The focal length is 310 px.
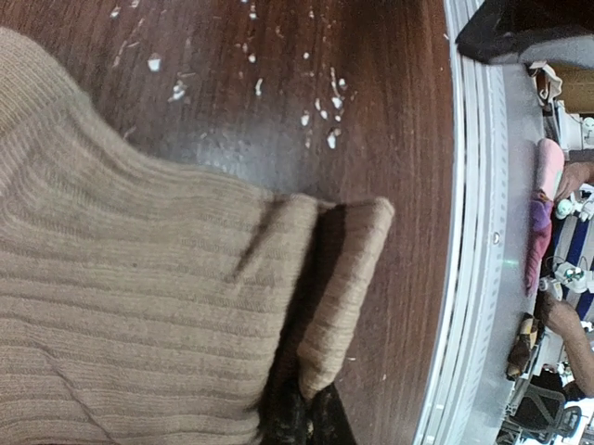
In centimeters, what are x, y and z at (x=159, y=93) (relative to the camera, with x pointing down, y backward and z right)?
(-3.3, -6.4, -3.5)

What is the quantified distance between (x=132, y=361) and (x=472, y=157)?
0.220m

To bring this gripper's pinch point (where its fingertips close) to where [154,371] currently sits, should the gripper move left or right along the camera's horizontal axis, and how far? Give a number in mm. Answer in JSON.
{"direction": "left", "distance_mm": 38}

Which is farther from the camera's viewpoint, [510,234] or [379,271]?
[510,234]

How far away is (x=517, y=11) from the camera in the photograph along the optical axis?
9.3 cm

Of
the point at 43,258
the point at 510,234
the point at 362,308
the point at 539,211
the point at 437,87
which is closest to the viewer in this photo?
the point at 43,258

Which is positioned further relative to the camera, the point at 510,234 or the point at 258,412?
the point at 510,234

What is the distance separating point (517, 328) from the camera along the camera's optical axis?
0.392 meters

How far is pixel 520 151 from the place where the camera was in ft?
0.985

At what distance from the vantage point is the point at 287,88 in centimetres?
8.8

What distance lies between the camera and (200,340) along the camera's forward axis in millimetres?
73

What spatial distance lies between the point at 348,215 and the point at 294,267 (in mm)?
22

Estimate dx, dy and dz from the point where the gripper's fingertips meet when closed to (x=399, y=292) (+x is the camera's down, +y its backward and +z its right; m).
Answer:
(-0.025, -0.046, 0.043)

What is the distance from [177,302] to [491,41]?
12.9 cm

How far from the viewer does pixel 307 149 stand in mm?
96

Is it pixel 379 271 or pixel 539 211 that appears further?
pixel 539 211

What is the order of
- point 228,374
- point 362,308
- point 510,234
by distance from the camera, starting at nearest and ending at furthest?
point 228,374
point 362,308
point 510,234

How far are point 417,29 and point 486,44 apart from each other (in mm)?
72

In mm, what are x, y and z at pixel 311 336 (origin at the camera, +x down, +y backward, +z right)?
(31, -87, 2)

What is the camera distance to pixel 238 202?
0.078m

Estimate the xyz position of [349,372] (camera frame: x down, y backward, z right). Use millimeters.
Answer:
(58, -120, 18)

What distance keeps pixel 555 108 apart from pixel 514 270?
27.21 inches

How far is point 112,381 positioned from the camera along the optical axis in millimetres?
57

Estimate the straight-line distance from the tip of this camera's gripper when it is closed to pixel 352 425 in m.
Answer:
0.056

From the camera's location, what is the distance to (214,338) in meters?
0.075

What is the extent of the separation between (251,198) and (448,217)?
0.133 m

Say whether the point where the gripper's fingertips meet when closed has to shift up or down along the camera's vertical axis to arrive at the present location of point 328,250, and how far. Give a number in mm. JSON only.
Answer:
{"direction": "up", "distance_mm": 47}
